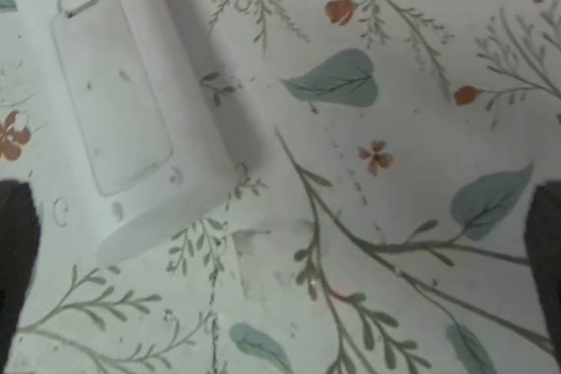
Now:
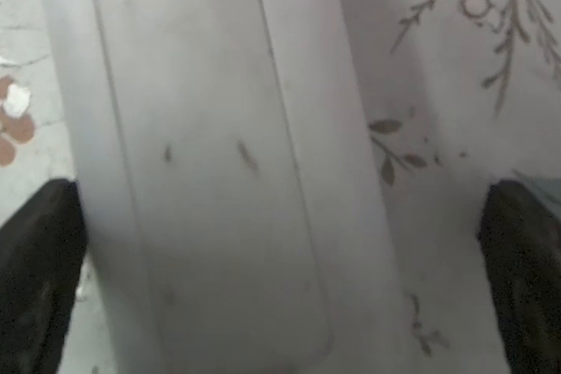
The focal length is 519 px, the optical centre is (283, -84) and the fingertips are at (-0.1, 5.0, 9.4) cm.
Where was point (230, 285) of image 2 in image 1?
[123, 137]
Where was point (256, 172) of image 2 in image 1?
[129, 81]
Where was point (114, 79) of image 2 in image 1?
[62, 61]
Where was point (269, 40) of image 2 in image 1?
[128, 25]
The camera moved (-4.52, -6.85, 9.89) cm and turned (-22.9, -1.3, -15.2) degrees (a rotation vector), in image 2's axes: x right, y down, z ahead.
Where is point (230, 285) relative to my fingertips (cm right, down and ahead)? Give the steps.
In image 1: (123, 137)
Lens distortion: small
Corrected for the turn = (123, 137) rotated by (22.9, 1.3, 15.2) degrees = (124, -124)
Parallax in y = -124 - 285 = -409 px
Pixels from centre = -124 - (-84) = -40 px
Depth = (focal length * move down - pixels from centre * move ahead) / parallax = (519 * (-6.85) - (-40) * 9.89) / (-409) = (-3555.15 - (-395.6)) / (-409) = -3159.55 / (-409) = 7.7 cm
Right of the camera ≈ -0.8 cm
Down from the camera ≈ 5.2 cm
Offset = (right, down, depth) - fingertips = (-0.8, 5.2, 7.7) - (-0.1, 5.0, 9.4) = (-0.7, 0.2, -1.7) cm
Would closing now pinch that exact spot? yes
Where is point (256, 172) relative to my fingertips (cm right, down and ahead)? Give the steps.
In image 1: (129, 81)
Lens distortion: small
Corrected for the turn = (129, 81) rotated by (22.9, 1.3, 15.2) degrees = (137, -172)
Parallax in y = -172 - 172 = -344 px
Pixels from centre = -172 - (-84) = -88 px
Depth = (focal length * move down - pixels from centre * move ahead) / parallax = (519 * (-6.85) - (-88) * 9.89) / (-344) = (-3555.15 - (-870.32)) / (-344) = -2684.83 / (-344) = 7.8 cm
Right of the camera ≈ -0.4 cm
Down from the camera ≈ 3.6 cm
Offset = (right, down, depth) - fingertips = (-0.4, 3.6, 7.8) - (-0.1, 5.0, 9.4) = (-0.3, -1.4, -1.6) cm
Would closing now pinch that exact spot? no
